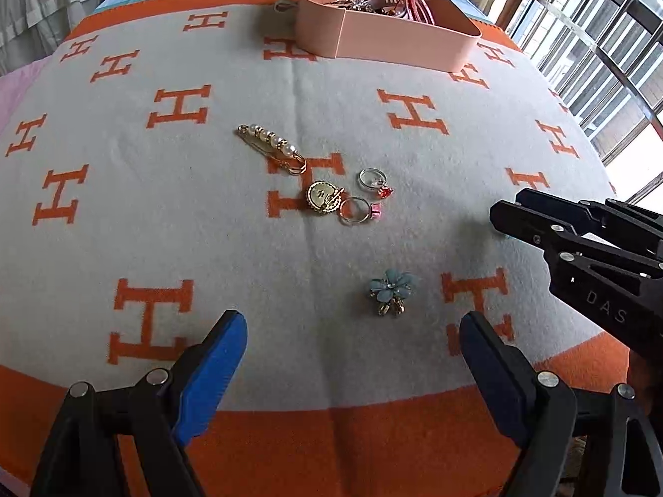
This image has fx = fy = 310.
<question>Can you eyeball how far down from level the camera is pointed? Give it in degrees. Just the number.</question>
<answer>66</answer>
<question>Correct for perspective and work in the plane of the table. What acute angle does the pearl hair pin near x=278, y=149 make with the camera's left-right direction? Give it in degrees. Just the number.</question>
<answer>38</answer>
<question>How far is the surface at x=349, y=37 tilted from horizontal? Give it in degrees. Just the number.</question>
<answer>89</answer>
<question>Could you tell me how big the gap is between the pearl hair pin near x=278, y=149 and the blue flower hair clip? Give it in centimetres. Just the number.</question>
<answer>7</answer>
